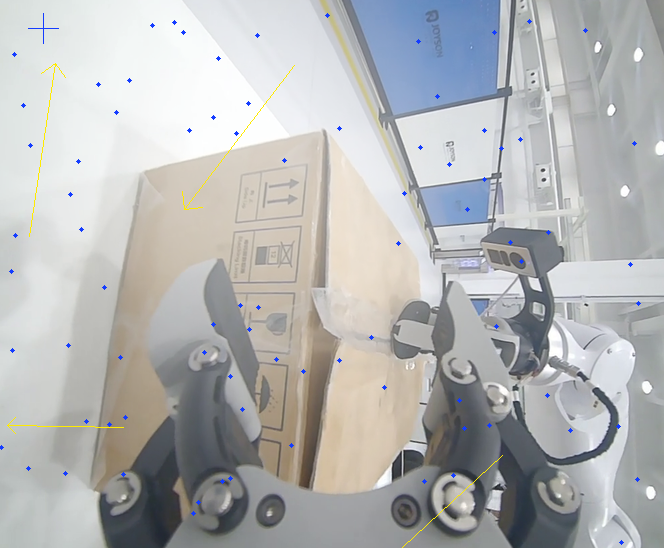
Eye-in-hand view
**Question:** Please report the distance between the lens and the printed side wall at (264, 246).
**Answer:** 18.9 cm.

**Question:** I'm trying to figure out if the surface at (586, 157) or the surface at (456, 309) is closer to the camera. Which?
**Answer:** The surface at (456, 309).

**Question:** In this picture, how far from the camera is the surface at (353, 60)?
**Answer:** 236.3 cm.

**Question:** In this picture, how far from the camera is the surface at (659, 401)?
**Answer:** 455.9 cm.

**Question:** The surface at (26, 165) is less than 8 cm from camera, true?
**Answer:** No.

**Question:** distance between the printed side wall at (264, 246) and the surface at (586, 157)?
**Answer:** 744.7 cm.

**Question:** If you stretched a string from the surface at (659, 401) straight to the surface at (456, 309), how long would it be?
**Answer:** 711.3 cm.

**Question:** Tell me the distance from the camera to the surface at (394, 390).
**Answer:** 30.7 cm.

